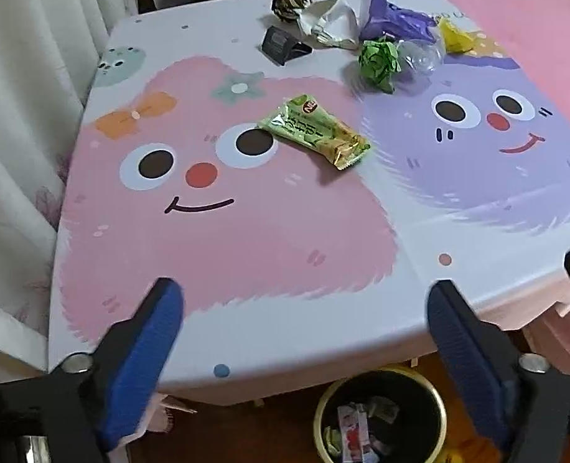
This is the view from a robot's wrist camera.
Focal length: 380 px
- From this vantage point, how far off is the spot at (60,310)?
- About 35 centimetres.
- The spot at (200,187) and the spot at (325,3): which is further from the camera?
- The spot at (325,3).
- How far is the spot at (196,420) located from the spot at (60,310)?
- About 64 centimetres.
- Who's farther from the camera here, the spot at (398,58) or the spot at (475,10)?
- The spot at (475,10).
